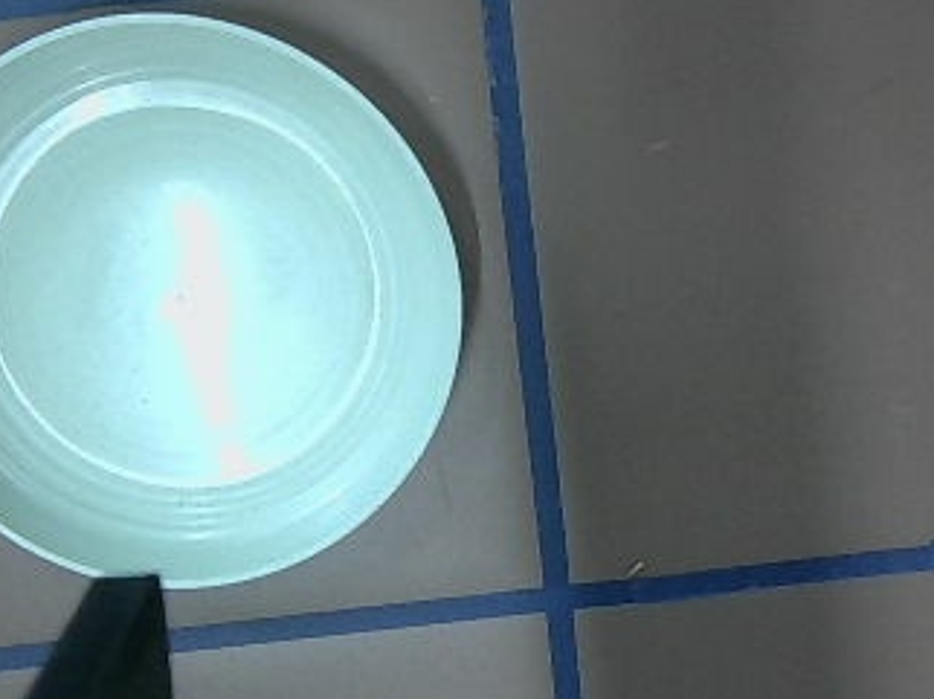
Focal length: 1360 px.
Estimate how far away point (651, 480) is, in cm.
49.3
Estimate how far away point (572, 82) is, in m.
0.47
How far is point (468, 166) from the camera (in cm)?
47.1
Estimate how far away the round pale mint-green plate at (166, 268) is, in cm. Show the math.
Real size ≈ 19.5 cm
Edges: (166, 15), (166, 581)
Apparent size = 581 - 15 = 566 px
Depth = focal length × real size / apparent size = 1360 × 19.5 / 566 = 46.9 cm
